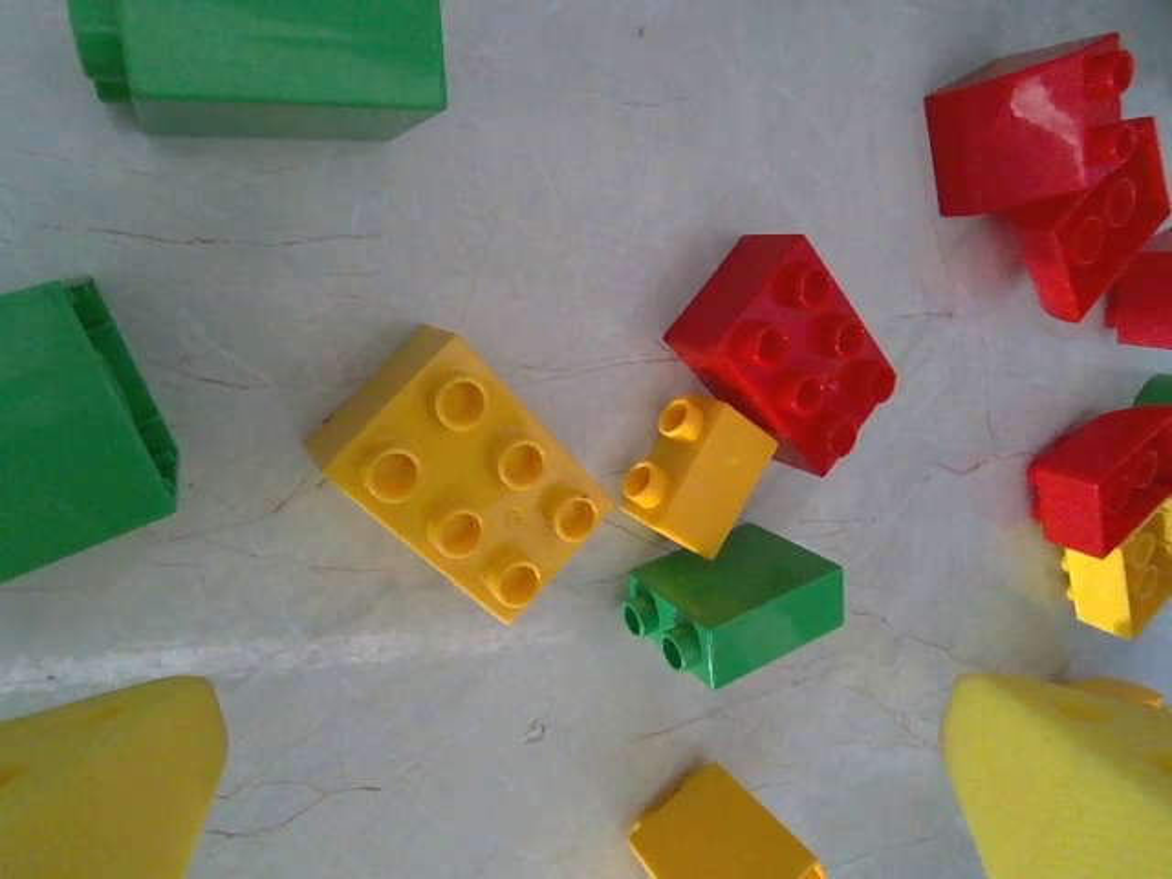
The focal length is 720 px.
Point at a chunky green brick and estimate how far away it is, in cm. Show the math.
Pixel: (222, 68)
Edge pixels: (85, 69), (444, 69)
Size in pixels = 444 - 85 = 359 px
Actual size: about 4.3 cm
Distance = focal length * actual size / size in pixels = 720 * 4.3 / 359 = 8.6 cm
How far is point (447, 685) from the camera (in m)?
0.156
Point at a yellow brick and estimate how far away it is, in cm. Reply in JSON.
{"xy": [433, 447], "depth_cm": 12.1}
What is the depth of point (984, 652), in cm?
25.6
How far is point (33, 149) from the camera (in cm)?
10.3
